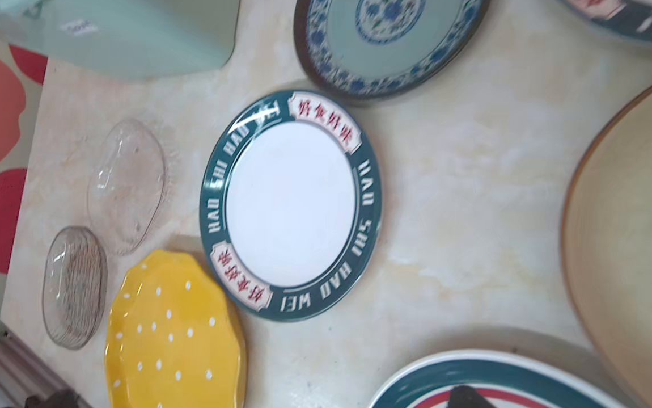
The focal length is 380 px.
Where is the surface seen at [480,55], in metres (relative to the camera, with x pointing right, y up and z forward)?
(0.100, 0.093, 0.274)

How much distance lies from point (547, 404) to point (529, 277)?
6.4cm

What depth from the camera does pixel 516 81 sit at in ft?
0.863

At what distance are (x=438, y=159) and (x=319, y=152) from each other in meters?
0.093

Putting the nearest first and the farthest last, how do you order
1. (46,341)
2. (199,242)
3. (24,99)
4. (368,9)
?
(368,9)
(199,242)
(46,341)
(24,99)

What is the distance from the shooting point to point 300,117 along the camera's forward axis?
32.4 centimetres

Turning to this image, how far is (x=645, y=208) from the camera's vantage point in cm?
22.6

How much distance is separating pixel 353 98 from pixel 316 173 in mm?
64

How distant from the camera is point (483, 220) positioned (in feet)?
0.867

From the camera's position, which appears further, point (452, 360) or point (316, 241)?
point (316, 241)

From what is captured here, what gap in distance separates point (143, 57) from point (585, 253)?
0.370 meters

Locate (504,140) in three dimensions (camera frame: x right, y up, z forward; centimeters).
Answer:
(11.0, 3.8, 26.3)

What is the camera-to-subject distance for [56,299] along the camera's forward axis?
47.5cm

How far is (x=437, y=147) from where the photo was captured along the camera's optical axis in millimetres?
281

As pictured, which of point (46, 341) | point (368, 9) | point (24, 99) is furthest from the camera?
point (24, 99)

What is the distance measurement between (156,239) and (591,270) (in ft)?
1.236

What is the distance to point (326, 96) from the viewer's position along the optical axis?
30.8cm

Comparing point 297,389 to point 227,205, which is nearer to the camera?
point 297,389

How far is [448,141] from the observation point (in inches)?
10.95

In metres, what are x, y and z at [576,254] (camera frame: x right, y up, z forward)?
(0.122, -0.023, 0.216)

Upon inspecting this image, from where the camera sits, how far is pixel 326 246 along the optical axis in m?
0.309

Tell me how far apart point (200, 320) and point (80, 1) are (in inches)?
10.71

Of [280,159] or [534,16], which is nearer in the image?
[534,16]
